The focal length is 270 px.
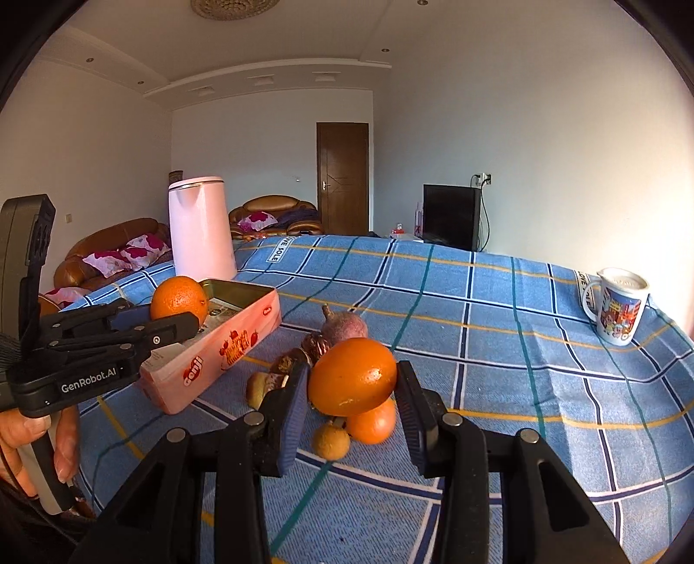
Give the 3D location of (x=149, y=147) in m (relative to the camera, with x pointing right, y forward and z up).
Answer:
(-3.111, 2.741, 2.351)

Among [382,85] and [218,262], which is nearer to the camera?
[218,262]

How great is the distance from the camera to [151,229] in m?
2.673

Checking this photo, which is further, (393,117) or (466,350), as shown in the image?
(393,117)

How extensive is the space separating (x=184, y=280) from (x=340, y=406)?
0.482ft

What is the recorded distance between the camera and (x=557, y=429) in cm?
15.2

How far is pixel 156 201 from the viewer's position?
3.180 m

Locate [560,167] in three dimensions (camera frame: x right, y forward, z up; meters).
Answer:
(1.054, 0.898, 0.656)

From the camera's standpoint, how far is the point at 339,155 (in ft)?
13.379

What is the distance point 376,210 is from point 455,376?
444.4 cm

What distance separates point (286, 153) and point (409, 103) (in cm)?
225.1

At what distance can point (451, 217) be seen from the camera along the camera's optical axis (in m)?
1.753

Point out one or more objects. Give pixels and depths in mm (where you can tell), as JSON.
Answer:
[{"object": "printed mug", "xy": [618, 310]}, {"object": "purple round fruit", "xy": [345, 326], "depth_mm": 262}]

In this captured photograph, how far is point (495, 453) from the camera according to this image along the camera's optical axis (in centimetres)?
6.0

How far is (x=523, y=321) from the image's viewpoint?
0.332 m

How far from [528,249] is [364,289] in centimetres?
131.7

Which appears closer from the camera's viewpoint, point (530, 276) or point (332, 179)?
point (530, 276)

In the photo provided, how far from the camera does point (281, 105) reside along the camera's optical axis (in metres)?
3.487
